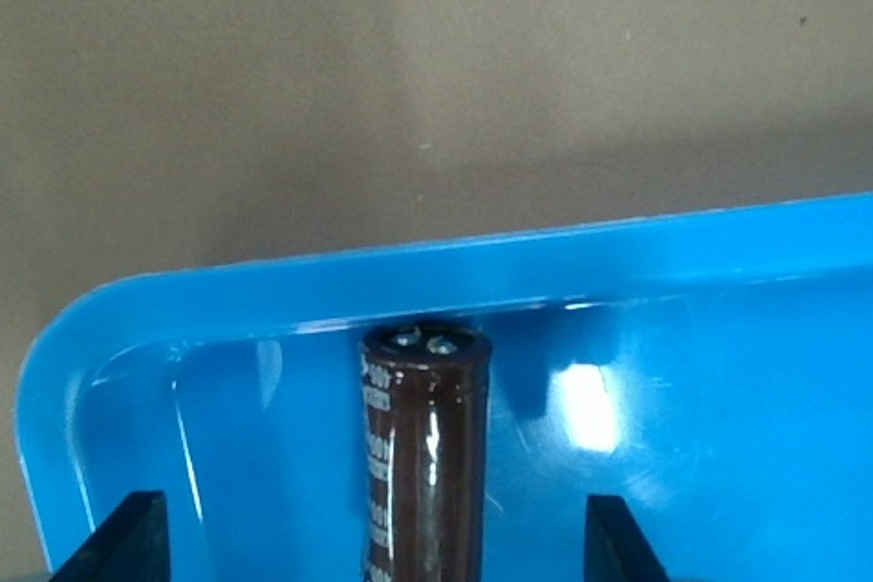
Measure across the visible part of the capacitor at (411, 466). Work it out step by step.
True size ≈ 2.6 cm
Edges: (368, 464), (483, 470)
Apparent size = sqrt((483 - 368)^2 + (470 - 464)^2) = 115 px
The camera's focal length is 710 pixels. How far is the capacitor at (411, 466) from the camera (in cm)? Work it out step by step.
Depth = focal length * true size / apparent size = 710 * 2.6 / 115 = 16.1 cm
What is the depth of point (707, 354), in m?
0.176
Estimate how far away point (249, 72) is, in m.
0.164
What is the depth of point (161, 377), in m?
0.173
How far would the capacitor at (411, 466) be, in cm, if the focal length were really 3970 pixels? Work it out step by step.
Depth = focal length * true size / apparent size = 3970 * 2.6 / 115 = 89.8 cm
